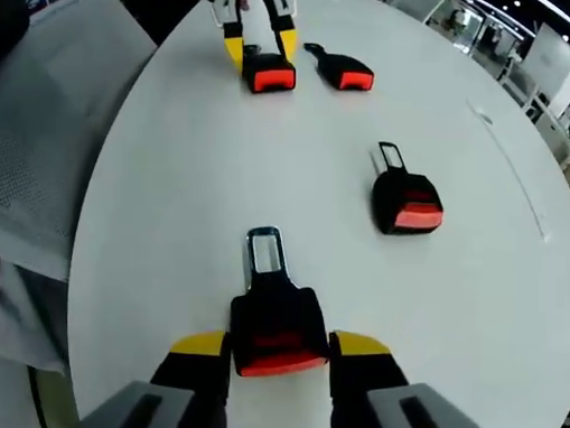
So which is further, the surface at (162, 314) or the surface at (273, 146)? The surface at (273, 146)
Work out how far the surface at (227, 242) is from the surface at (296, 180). Approximately 72 mm
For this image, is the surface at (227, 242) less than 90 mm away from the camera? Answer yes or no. No
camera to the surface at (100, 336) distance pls Approximately 112 mm
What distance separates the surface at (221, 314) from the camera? Approximately 133 mm
